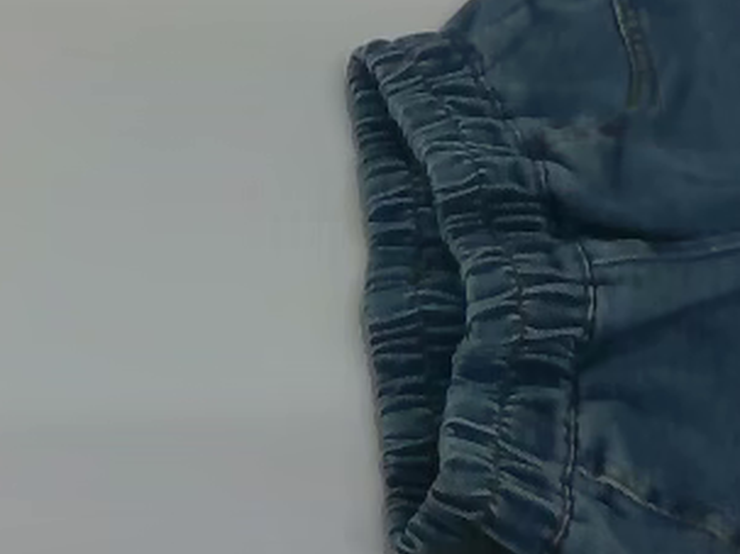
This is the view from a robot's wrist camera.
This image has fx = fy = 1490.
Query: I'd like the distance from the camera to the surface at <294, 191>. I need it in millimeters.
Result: 567
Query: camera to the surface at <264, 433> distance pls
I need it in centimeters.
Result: 50.2
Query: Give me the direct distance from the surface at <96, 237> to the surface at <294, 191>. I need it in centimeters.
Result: 7.7
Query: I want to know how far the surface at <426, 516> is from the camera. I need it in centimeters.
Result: 47.3
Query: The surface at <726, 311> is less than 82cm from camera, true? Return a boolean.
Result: true
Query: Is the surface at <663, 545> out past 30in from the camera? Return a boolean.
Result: false
